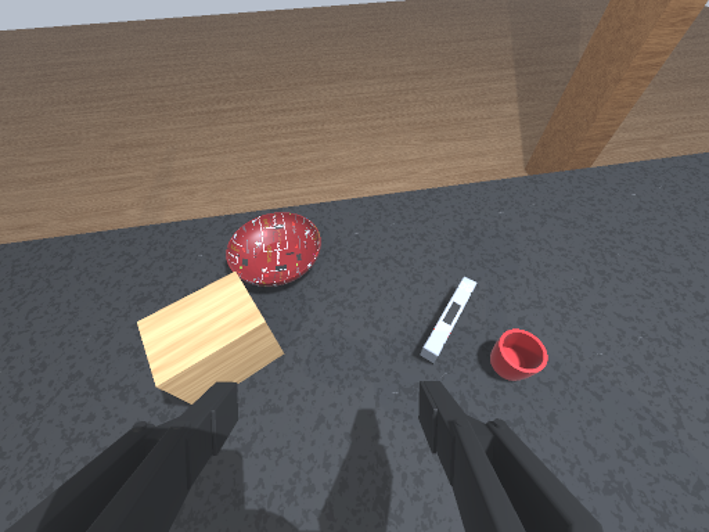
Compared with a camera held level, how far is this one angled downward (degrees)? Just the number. 53
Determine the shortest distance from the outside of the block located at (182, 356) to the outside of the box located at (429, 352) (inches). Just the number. 5
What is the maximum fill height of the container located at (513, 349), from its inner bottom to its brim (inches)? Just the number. 1
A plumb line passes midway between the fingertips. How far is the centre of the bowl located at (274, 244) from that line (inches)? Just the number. 7
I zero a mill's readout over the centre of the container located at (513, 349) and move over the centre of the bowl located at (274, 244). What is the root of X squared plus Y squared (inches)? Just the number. 10
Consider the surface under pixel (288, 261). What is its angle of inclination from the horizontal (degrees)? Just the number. 0
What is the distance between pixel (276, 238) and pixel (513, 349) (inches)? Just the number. 11
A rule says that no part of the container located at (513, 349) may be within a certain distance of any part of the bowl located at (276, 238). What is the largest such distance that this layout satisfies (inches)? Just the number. 7
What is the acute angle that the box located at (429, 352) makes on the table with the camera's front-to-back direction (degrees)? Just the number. 37
